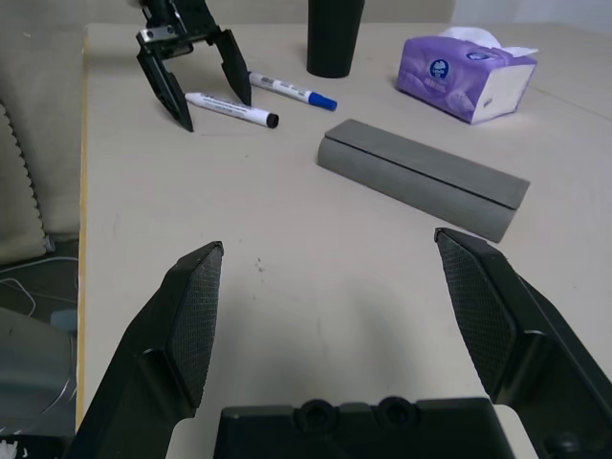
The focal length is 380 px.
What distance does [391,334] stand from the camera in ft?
0.63

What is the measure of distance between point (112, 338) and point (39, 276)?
1200 millimetres

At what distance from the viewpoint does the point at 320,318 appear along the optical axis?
0.643 ft

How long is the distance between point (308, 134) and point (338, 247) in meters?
0.16

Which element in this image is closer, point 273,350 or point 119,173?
point 273,350

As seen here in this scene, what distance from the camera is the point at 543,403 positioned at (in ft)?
0.25

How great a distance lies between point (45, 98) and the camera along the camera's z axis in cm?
102.0

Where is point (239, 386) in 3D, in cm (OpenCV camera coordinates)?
(-2.7, 6.8, 16.3)

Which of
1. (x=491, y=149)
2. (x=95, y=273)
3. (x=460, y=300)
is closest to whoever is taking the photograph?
(x=460, y=300)

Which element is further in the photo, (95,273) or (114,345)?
(95,273)

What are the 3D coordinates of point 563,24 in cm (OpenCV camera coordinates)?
(68.1, -53.2, 96.3)

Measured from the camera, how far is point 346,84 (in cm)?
48.5

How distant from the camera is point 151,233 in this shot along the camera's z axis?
0.24 metres

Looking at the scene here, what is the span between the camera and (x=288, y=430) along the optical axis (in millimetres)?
61

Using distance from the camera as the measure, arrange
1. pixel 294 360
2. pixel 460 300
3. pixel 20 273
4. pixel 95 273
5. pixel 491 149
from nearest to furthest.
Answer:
pixel 460 300 < pixel 294 360 < pixel 95 273 < pixel 491 149 < pixel 20 273

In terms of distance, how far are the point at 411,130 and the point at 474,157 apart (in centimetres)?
7.0

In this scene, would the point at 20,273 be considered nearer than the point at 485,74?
No

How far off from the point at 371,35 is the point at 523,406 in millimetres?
745

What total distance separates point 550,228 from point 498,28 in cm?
77.0

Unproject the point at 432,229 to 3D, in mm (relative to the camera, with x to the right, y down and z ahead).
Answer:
(94, -1, 266)

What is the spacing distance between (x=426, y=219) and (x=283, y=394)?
0.560 ft

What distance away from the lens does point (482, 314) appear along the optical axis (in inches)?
3.70

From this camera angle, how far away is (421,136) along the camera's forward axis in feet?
1.26
